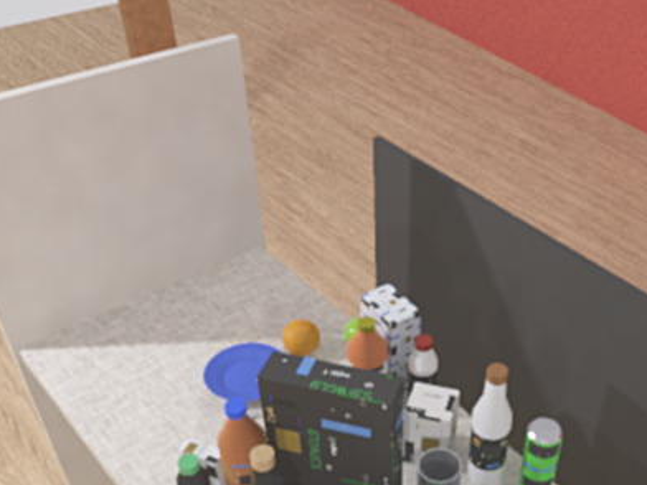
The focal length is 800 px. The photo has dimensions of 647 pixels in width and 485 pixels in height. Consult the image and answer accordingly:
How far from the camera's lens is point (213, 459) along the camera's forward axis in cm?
120.6

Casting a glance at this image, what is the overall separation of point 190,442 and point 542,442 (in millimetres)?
533

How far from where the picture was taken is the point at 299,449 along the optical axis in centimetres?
112.9

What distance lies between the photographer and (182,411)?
1.412 m

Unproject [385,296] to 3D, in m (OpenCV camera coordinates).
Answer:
(0.106, 0.092, 1.371)

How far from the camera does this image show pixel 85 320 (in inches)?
64.22

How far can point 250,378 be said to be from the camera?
1.464 meters

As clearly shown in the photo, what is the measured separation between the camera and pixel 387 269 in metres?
2.064

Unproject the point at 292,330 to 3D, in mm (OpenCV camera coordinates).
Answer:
(-55, 162, 1479)

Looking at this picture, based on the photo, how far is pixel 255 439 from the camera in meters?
1.133

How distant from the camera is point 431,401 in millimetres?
1225

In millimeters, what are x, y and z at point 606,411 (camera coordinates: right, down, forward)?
(575, 343, 1552)

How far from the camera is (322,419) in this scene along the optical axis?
107.5 cm
